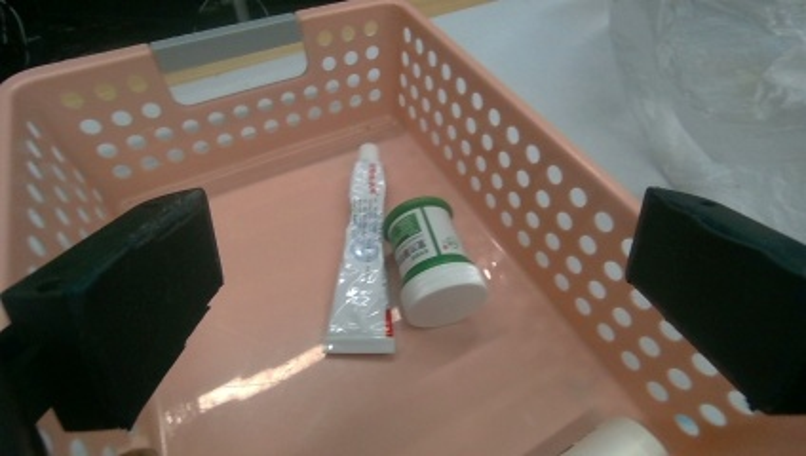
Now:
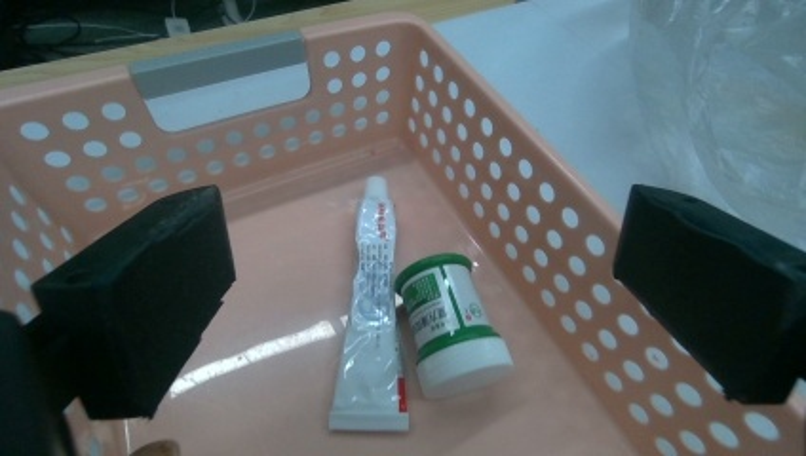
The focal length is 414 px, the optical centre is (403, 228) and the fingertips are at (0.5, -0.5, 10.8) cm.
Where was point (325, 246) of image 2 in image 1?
[322, 206]
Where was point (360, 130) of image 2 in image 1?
[354, 106]
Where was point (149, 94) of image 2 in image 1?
[166, 69]
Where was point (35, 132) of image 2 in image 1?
[72, 101]
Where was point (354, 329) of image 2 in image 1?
[346, 268]
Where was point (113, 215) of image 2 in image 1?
[137, 181]
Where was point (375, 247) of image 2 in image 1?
[366, 201]
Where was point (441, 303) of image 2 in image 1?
[421, 236]
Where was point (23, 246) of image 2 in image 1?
[64, 195]
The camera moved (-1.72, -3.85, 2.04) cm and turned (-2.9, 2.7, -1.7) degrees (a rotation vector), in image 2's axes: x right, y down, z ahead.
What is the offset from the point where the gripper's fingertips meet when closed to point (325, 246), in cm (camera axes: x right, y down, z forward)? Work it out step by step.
In image 1: (322, 206)
Lens distortion: small
With the camera's turn undone = (322, 206) rotated by (2.9, -2.7, 1.7) degrees = (302, 182)
Parallax in y = 182 - 246 = -64 px
Pixels from centre = 182 - 228 = -46 px
Depth = (focal length * move down - pixels from centre * move ahead) / parallax = (414 * (-3.85) - (-46) * 2.04) / (-64) = (-1593.9 - (-93.84)) / (-64) = -1500.06 / (-64) = 23.4 cm
Right of the camera = (x - centre x) * depth / focal length = (325 - 403) * 23.4 / 414 = -4.4 cm
Down from the camera = (y - centre y) * depth / focal length = (246 - 228) * 23.4 / 414 = 1.0 cm
Offset = (right, down, depth) - fingertips = (-4.4, 1.0, 23.4) - (0.5, -0.5, 10.8) = (-4.9, 1.5, 12.6) cm
Between the fingers? no
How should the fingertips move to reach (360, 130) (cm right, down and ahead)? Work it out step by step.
In image 1: (354, 106)
Lens distortion: small
With the camera's turn undone = (354, 106) rotated by (2.9, -2.7, 1.7) degrees = (337, 80)
Parallax in y = 80 - 130 = -50 px
Pixels from centre = 80 - 228 = -148 px
Depth = (focal length * move down - pixels from centre * move ahead) / parallax = (414 * (-3.85) - (-148) * 2.04) / (-50) = (-1593.9 - (-301.92)) / (-50) = -1291.98 / (-50) = 25.8 cm
Right of the camera = (x - centre x) * depth / focal length = (360 - 403) * 25.8 / 414 = -2.7 cm
Down from the camera = (y - centre y) * depth / focal length = (130 - 228) * 25.8 / 414 = -6.1 cm
Offset = (right, down, depth) - fingertips = (-2.7, -6.1, 25.8) - (0.5, -0.5, 10.8) = (-3.2, -5.6, 15.0) cm
Between the fingers? no
